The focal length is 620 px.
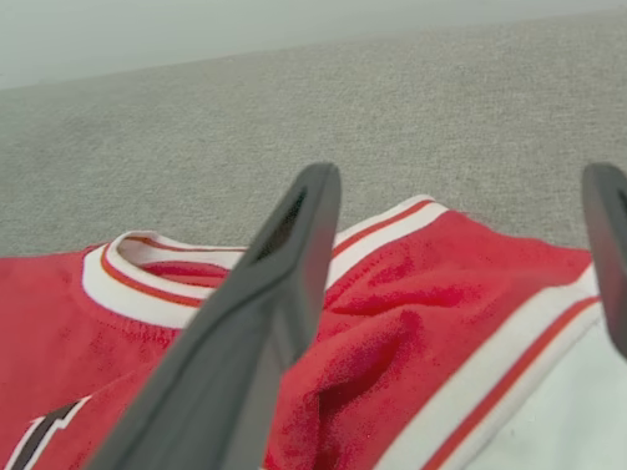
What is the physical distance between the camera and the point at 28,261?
29.9cm

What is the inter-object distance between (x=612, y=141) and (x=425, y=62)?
15.2cm

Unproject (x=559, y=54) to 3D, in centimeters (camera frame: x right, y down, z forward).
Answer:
(14.5, -10.7, 33.4)

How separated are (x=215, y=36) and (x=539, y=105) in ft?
1.567

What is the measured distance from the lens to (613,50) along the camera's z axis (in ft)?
1.046

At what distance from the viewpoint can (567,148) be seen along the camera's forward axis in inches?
10.54

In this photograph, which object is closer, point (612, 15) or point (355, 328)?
point (355, 328)

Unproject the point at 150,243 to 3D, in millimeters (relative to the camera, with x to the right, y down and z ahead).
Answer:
(-71, 2, 298)

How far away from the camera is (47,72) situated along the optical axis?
0.824m

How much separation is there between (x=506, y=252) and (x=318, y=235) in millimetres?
144

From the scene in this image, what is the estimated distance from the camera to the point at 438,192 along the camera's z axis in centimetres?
27.9

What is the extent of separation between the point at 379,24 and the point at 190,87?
0.772 feet

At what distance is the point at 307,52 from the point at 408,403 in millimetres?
330

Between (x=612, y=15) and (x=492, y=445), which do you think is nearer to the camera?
(x=492, y=445)

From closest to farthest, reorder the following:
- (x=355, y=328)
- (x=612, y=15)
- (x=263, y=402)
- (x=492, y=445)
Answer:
(x=263, y=402) < (x=492, y=445) < (x=355, y=328) < (x=612, y=15)

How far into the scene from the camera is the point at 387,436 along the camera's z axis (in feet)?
0.632

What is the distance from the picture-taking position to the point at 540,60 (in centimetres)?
33.5

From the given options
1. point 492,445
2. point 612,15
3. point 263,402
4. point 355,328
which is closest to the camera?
point 263,402

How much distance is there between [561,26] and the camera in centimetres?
36.7

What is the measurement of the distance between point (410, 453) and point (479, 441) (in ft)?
0.069

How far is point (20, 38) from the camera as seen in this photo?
794mm

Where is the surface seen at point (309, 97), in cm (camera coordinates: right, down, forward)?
(-0.3, -8.8, 39.0)
